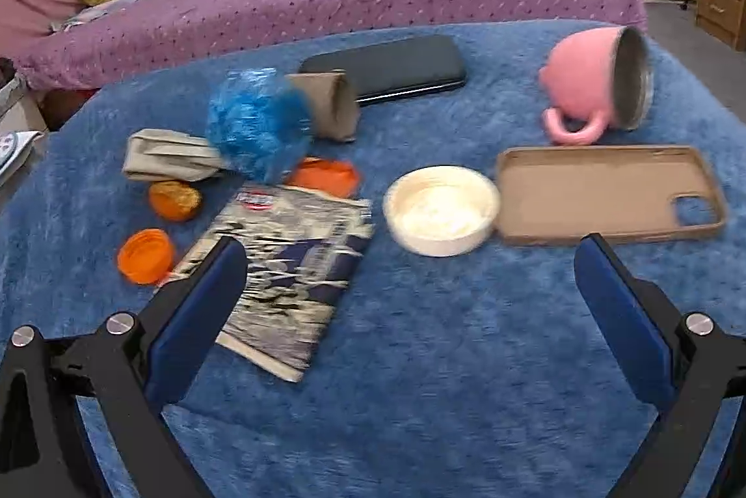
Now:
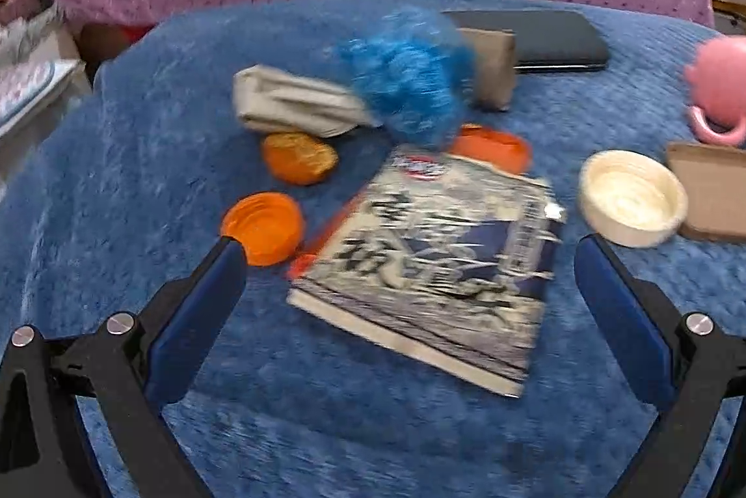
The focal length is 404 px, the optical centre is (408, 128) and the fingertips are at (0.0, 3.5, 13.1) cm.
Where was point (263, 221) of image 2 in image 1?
[147, 251]
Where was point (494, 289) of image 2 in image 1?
[289, 294]
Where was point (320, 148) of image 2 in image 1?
[188, 191]
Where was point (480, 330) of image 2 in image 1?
[272, 326]
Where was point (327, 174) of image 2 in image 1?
[194, 211]
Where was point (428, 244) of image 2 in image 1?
[250, 260]
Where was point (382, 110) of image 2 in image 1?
[230, 155]
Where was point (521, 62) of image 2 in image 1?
[370, 93]
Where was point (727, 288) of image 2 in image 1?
[548, 293]
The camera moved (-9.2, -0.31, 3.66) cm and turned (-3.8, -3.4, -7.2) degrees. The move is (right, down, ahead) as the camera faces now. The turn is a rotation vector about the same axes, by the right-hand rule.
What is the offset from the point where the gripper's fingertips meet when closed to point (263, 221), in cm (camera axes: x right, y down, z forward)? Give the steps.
In image 1: (147, 251)
Lens distortion: too large to triangulate
Depth ≈ 18.8 cm
Right of the camera ≈ -7.2 cm
Down from the camera ≈ 4.7 cm
From the fingertips = (right, down, depth) - fingertips = (-7.2, 4.7, 18.8) - (0.0, 3.5, 13.1) = (-7.2, 1.2, 5.7) cm
Between the fingers? no
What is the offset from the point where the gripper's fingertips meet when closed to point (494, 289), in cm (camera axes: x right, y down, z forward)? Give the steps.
In image 1: (289, 294)
Lens distortion: too large to triangulate
Depth ≈ 15.4 cm
Right of the camera ≈ 3.6 cm
Down from the camera ≈ 6.6 cm
From the fingertips = (right, down, depth) - fingertips = (3.6, 6.6, 15.4) - (0.0, 3.5, 13.1) = (3.6, 3.1, 2.3) cm
Between the fingers? no
